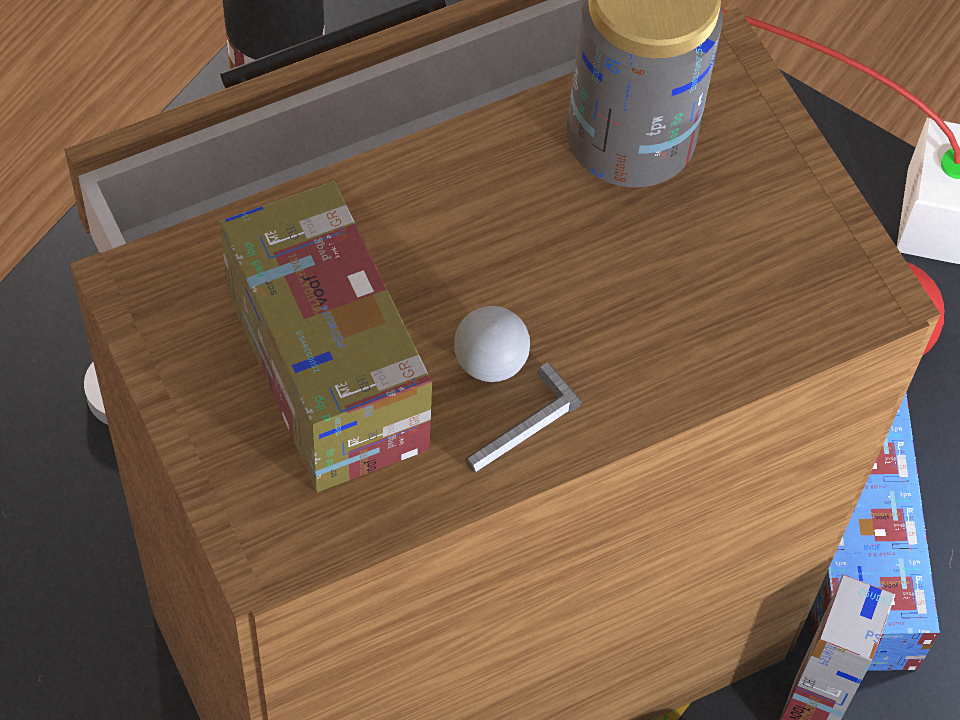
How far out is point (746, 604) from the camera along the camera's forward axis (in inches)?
59.54

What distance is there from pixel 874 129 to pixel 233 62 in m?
0.541

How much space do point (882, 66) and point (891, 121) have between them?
81 millimetres

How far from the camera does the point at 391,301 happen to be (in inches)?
44.69

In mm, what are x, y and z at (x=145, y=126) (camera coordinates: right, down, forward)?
(-190, -133, 1295)

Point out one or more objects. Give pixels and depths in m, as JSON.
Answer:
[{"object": "ball", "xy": [492, 344], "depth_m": 1.171}, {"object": "hex key", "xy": [531, 422], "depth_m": 1.184}]

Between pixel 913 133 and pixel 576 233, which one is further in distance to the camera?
pixel 913 133

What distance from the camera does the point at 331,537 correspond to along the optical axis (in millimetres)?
1158

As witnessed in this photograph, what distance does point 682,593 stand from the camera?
1.427 metres

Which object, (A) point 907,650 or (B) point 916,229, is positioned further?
(B) point 916,229

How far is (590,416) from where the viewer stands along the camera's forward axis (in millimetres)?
1196

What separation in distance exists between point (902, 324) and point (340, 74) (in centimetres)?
35.8

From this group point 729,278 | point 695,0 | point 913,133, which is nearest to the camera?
point 695,0

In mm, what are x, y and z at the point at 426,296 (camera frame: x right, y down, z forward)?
(-29, -34, 1227)

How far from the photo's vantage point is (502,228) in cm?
124.9

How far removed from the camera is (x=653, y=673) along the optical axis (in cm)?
154.8

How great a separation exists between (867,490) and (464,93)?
18.55 inches

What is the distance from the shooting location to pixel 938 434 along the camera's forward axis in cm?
176.9
